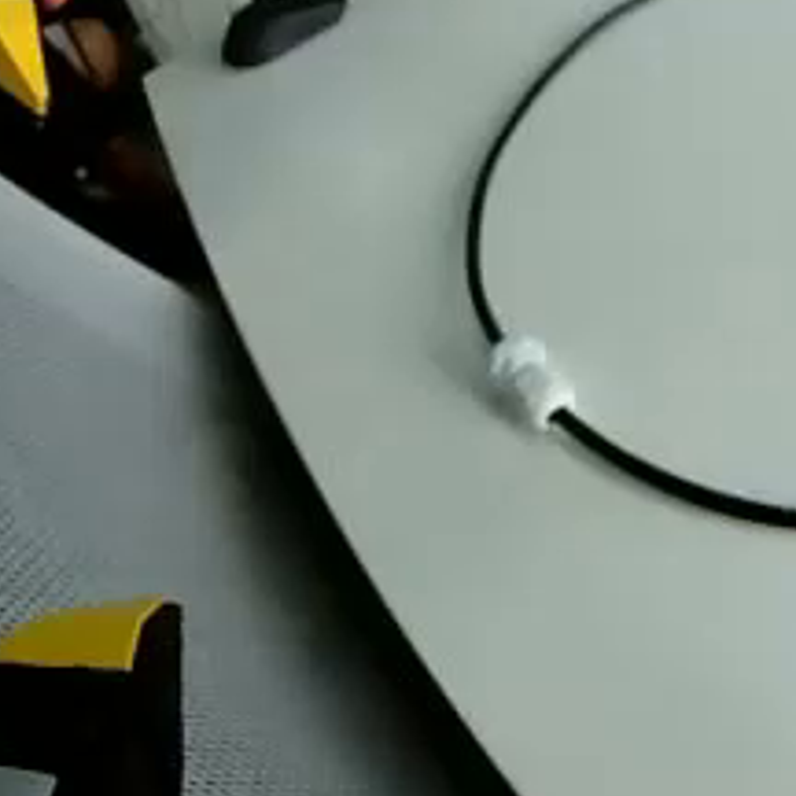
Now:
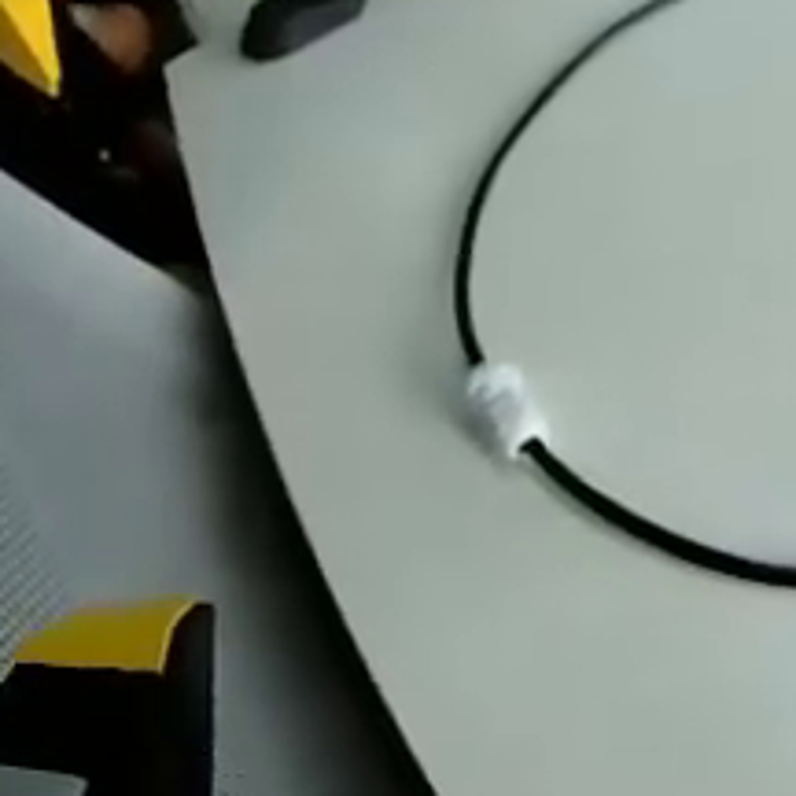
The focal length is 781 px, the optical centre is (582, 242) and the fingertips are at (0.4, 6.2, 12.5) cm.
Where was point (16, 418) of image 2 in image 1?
[27, 417]
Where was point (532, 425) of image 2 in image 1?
[559, 396]
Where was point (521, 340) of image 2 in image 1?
[538, 317]
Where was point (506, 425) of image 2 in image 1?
[534, 397]
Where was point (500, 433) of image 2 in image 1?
[528, 405]
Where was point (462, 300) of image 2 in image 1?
[475, 282]
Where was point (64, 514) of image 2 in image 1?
[83, 508]
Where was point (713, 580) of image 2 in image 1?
[743, 528]
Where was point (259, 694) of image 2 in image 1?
[292, 674]
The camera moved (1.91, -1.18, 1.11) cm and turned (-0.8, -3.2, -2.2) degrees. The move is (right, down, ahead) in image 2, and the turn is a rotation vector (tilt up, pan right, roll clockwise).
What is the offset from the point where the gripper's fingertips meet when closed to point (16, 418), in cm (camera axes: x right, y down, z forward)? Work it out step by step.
Same point in image 1: (27, 417)
Lens distortion: too large to triangulate
Depth by eye ≈ 22.8 cm
Right of the camera ≈ -21.0 cm
Down from the camera ≈ 6.5 cm
Offset = (right, down, depth) − fingertips = (-21.0, 6.5, 22.8) − (0.4, 6.2, 12.5) = (-21.4, 0.3, 10.3) cm
Would the fingertips close on that exact spot? no
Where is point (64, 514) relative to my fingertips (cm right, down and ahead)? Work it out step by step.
Same point in image 1: (83, 508)
Lens distortion: too large to triangulate
Depth by eye ≈ 21.6 cm
Right of the camera ≈ -18.0 cm
Down from the camera ≈ 9.4 cm
Offset = (right, down, depth) − fingertips = (-18.0, 9.4, 21.6) − (0.4, 6.2, 12.5) = (-18.4, 3.2, 9.1) cm
Would the fingertips close on that exact spot? no
